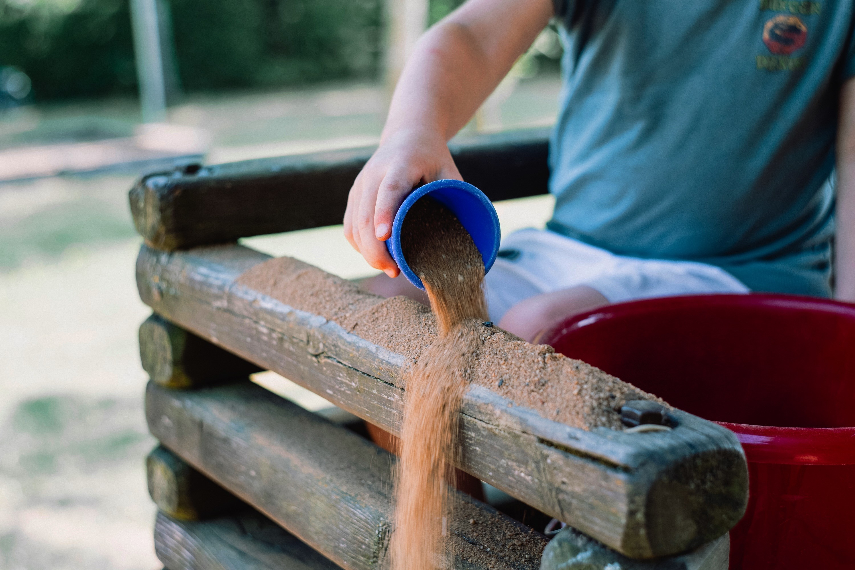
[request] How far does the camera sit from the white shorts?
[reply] 955 mm
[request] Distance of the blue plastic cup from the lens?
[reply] 745 mm
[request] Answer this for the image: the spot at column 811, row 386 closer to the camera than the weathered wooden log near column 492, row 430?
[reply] no
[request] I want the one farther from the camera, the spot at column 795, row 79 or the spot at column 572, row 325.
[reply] the spot at column 795, row 79
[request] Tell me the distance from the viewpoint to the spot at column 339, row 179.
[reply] 1039 mm
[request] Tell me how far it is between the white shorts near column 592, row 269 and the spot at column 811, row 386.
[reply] 208 mm
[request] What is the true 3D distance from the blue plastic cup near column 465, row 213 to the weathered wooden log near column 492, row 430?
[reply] 178 mm
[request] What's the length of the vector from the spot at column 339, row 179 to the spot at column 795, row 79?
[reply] 399 mm
